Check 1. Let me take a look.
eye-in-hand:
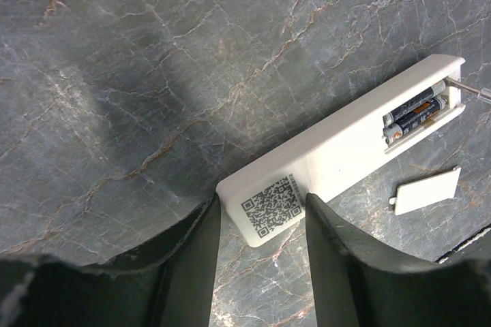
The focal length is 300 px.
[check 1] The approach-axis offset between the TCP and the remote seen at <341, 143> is 0.7 inches.
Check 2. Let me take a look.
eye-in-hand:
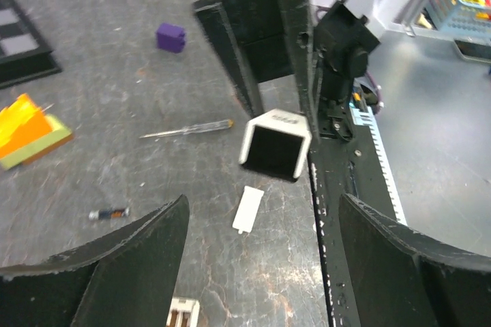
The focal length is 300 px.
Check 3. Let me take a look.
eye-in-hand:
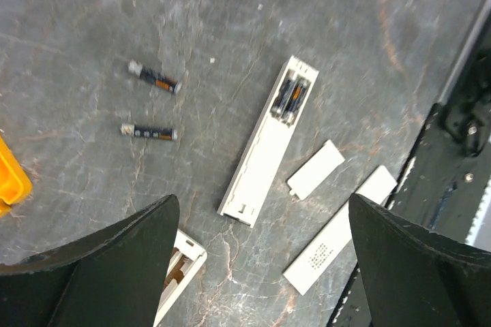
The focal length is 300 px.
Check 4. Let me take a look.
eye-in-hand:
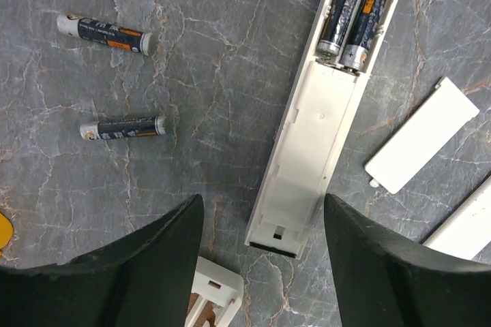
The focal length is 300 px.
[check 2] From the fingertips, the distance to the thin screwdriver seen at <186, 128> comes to 12.3 inches.
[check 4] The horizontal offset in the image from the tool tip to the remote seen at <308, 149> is 0.8 inches to the right.
